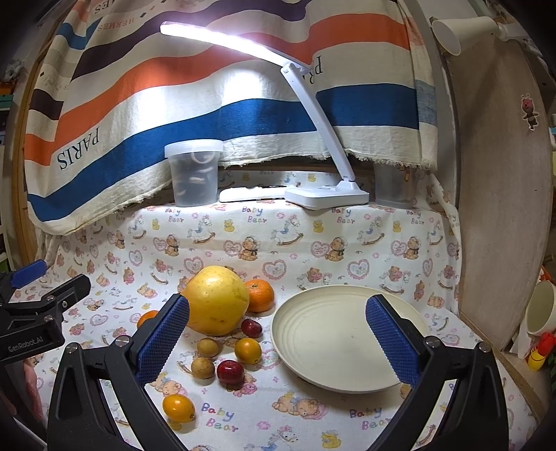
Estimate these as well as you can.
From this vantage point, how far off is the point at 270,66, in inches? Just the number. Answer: 11.2
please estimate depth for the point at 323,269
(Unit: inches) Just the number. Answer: 12.6
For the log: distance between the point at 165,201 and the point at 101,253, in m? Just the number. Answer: 0.189
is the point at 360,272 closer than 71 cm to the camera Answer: yes
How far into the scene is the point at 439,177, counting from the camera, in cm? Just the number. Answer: 32.0
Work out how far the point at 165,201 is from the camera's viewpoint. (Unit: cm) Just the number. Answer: 36.1
